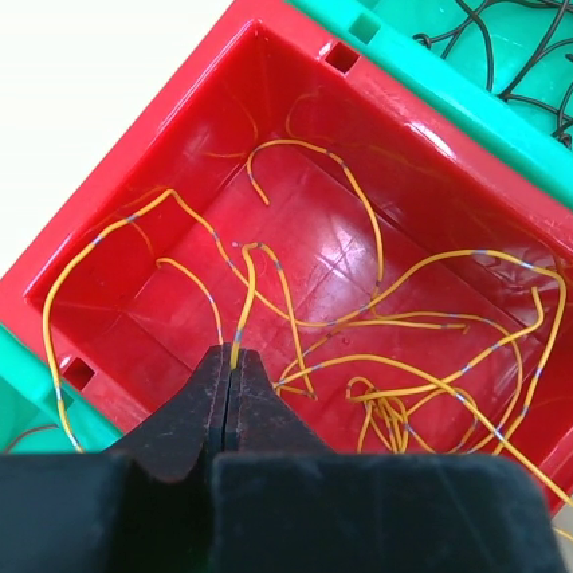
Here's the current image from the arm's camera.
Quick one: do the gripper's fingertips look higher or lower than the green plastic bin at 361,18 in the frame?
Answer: lower
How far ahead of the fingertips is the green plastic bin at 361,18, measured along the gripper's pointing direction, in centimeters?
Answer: approx. 6.8 centimeters
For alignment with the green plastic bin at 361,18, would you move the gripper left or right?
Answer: right
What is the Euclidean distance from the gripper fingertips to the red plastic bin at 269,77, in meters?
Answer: approx. 0.089 meters
